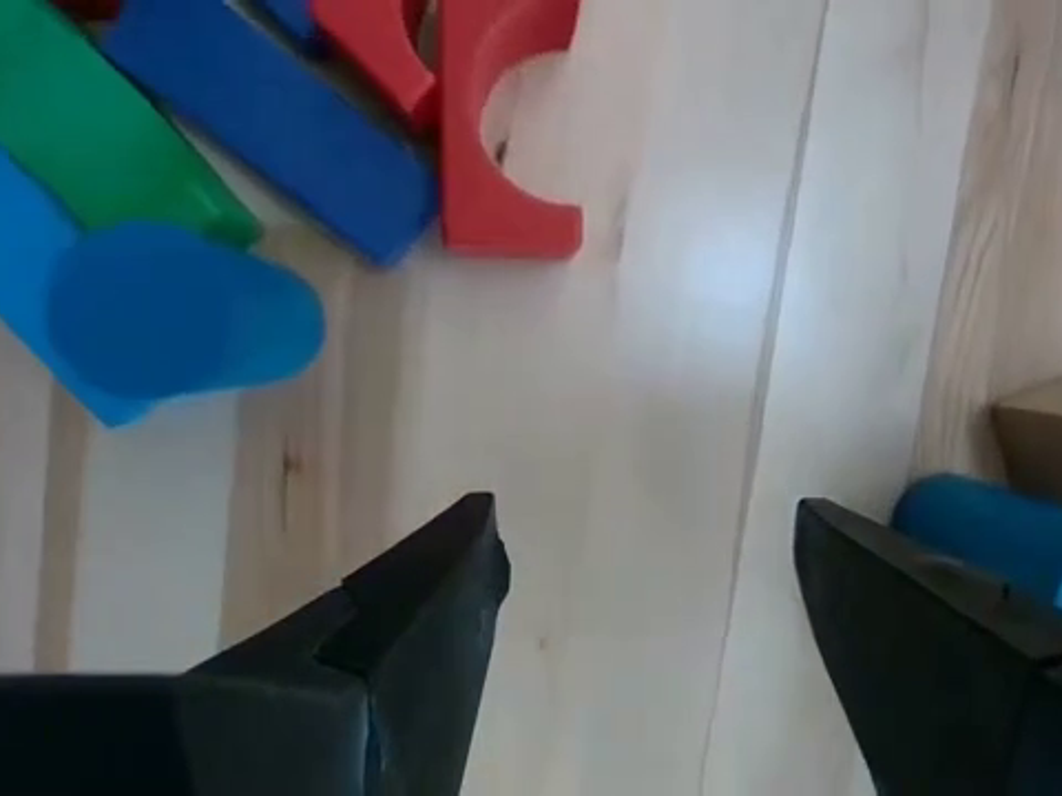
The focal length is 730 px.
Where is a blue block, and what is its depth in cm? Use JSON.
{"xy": [224, 76], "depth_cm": 15.5}
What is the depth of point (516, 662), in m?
0.192
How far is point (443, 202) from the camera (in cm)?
15.1
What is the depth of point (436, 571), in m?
0.078
